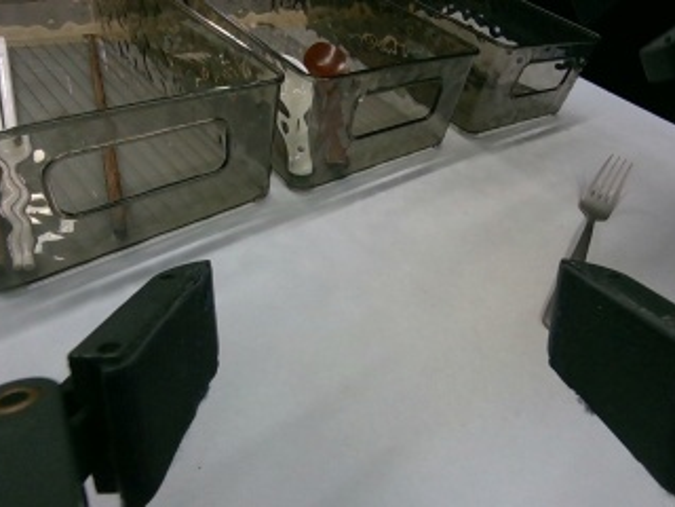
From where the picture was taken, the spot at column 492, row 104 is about 0.376 m away.
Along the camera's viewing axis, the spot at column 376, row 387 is 0.205 m out.
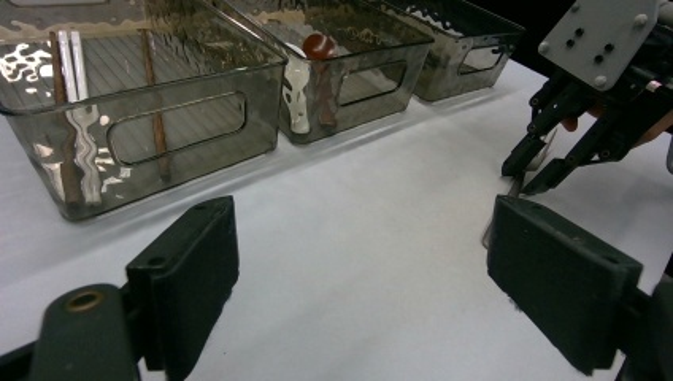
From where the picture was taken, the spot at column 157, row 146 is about 0.237 m away.
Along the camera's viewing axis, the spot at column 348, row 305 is 0.198 m out.
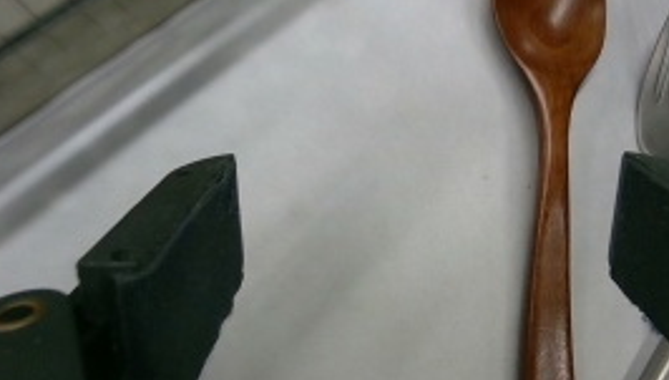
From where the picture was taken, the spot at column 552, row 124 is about 0.161 m away.
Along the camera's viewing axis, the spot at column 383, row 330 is 0.150 m out.
